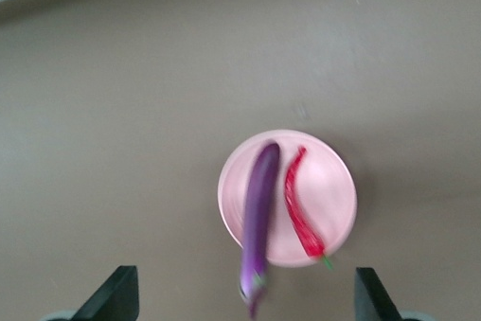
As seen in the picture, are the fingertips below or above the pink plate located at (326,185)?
below
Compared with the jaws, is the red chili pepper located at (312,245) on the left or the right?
right
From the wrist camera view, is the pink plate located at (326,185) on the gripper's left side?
nope
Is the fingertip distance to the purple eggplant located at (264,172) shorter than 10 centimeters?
nope
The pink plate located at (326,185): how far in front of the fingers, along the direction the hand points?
36.8 centimeters
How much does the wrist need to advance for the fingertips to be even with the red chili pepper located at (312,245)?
34.5 centimeters
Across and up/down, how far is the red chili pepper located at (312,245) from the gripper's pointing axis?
right 6.9 centimeters, down 12.3 centimeters
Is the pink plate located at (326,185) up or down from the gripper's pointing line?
down
